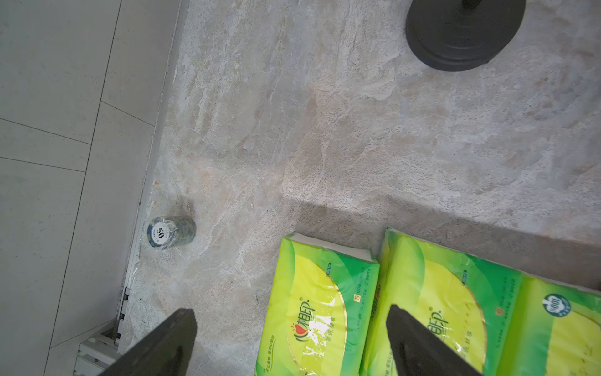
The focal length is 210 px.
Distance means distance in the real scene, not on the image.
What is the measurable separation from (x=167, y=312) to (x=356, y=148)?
329 mm

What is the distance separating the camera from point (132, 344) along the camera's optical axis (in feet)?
1.000

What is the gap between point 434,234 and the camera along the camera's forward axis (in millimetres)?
235

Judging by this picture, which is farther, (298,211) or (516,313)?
(298,211)

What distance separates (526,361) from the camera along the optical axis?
161 millimetres

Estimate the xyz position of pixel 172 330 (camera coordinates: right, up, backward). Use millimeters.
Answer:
(-44, -46, -78)

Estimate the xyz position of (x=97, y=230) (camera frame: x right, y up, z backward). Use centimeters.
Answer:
(-29.1, -4.5, -31.3)

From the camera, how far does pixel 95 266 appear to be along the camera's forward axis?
31.8 centimetres

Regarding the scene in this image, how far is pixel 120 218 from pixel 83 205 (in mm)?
55

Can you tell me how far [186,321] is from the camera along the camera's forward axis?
8.6 cm

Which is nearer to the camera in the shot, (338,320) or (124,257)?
(338,320)

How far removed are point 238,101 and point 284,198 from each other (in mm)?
143

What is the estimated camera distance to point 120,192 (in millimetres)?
334

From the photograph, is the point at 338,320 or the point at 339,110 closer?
the point at 338,320

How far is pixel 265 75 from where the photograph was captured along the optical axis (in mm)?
286

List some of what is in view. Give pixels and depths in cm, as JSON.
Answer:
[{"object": "endmost green pack", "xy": [319, 310], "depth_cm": 19.0}]

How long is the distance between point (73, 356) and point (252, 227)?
0.329m

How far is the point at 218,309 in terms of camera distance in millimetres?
280
